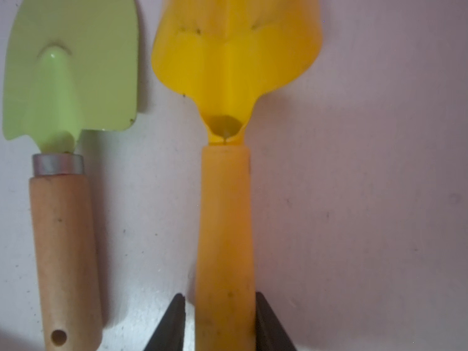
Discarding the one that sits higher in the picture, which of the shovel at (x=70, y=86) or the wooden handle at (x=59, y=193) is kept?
the wooden handle
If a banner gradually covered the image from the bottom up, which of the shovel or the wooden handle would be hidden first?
the wooden handle
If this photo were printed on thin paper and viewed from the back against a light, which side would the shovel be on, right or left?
right
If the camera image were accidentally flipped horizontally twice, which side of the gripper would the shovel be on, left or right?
left
